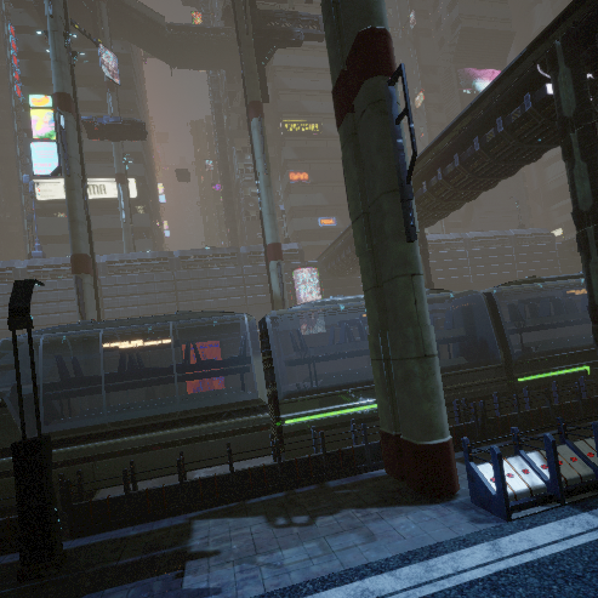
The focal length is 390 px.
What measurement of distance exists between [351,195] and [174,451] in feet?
27.3

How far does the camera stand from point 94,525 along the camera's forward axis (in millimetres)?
8484

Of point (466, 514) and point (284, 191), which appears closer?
point (466, 514)

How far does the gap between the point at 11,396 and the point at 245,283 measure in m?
25.4

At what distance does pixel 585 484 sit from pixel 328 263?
30.9 meters

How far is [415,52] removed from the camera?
198 ft

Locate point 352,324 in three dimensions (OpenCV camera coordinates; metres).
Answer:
(2.05, 1.03, 14.67)

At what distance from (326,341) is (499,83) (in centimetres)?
2593

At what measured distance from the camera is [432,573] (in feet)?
17.4

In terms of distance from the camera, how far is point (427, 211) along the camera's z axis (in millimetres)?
21527

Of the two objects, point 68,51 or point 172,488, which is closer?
point 172,488

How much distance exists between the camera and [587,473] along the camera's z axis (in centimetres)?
726

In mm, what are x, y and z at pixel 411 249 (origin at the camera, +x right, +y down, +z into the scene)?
(2436, -1031, 8385)

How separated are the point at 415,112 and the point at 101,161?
4278 centimetres

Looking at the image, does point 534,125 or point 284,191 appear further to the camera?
point 284,191

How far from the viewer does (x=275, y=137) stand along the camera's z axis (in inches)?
2085

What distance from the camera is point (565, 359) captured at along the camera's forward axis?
13.7m

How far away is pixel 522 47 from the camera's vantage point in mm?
81151

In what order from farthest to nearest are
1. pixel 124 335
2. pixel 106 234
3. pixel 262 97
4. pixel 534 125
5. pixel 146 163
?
pixel 146 163 → pixel 106 234 → pixel 124 335 → pixel 262 97 → pixel 534 125

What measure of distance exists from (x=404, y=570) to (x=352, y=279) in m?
33.7

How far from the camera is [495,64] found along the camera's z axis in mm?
61027

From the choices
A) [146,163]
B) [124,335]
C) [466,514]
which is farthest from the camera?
[146,163]

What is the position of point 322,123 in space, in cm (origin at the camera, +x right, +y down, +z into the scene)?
(302, -2193, 5106)
